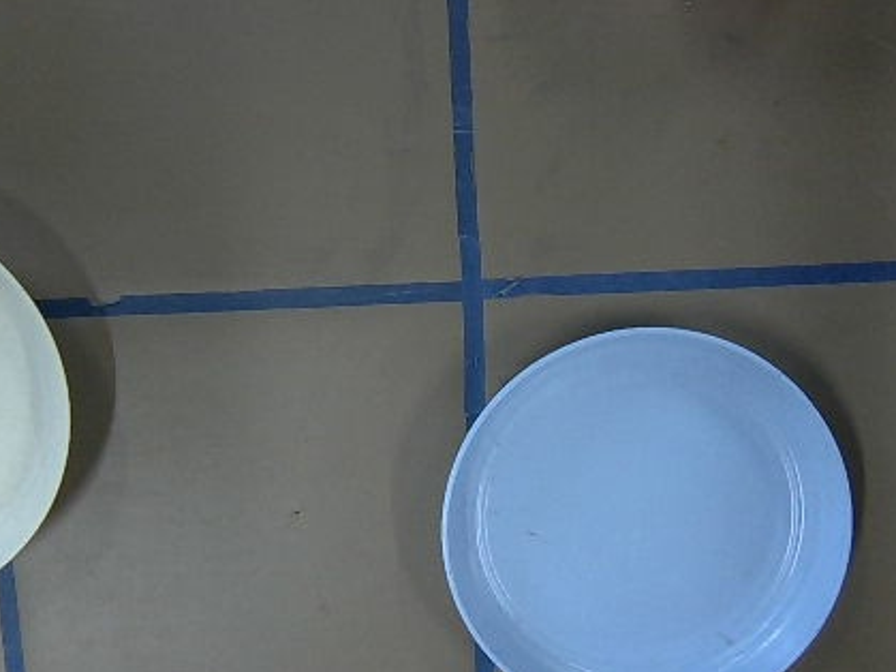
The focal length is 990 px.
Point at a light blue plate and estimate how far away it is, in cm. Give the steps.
Pixel: (651, 525)
Edges: (441, 527), (854, 527)
Span in the image = 854 - 441 = 413 px
Real span ~ 20.0 cm
Distance = focal length * real span / span in the image = 990 * 20.0 / 413 = 47.9 cm
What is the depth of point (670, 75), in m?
0.473
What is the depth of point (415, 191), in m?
0.482
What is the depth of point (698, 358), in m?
0.478
